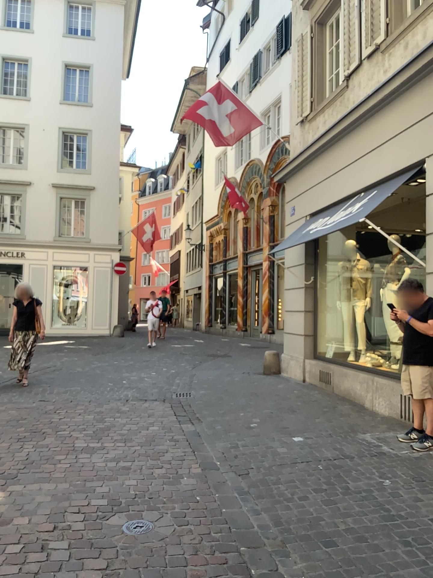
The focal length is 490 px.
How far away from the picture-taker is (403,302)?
4605mm

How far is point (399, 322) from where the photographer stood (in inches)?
186

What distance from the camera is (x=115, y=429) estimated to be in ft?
16.0

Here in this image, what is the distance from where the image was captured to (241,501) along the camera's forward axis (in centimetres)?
331

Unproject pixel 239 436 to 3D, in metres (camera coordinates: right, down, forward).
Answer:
(0.21, 1.46, 4.79)

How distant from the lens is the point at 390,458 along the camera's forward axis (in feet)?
13.4

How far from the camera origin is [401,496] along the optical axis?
3344mm

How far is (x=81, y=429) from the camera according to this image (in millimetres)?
4832

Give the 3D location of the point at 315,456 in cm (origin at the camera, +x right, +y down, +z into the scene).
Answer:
(84, 145, 417)

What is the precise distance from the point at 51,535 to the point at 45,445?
1706 mm

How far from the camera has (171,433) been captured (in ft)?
15.8

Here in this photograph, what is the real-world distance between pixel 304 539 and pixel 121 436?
234cm

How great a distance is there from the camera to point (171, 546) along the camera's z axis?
8.74 feet

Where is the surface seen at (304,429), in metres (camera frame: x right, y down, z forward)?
(0.89, 1.45, 4.98)
